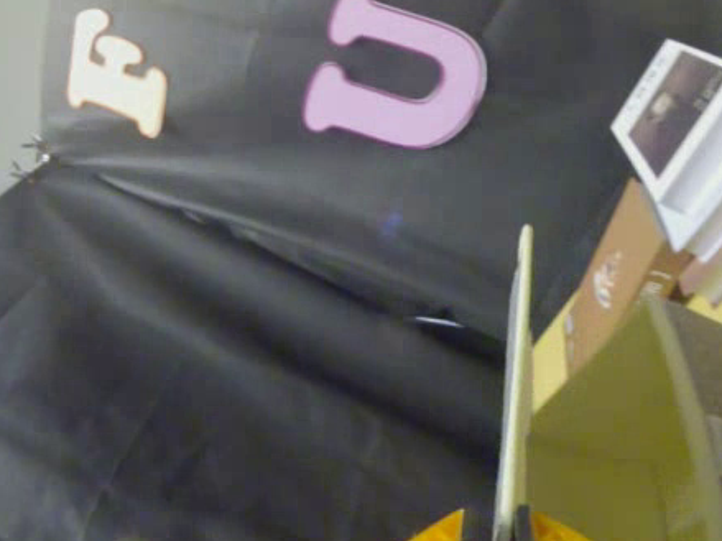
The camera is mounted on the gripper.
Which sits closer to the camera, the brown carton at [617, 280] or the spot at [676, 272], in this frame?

The spot at [676, 272]

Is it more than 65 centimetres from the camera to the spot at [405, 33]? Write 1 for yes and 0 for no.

1

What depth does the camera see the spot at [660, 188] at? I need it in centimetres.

46.6 centimetres

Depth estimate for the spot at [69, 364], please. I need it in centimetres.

82.9 centimetres

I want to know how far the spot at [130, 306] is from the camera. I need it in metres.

0.949 metres

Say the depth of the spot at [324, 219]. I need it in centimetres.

109.7 centimetres

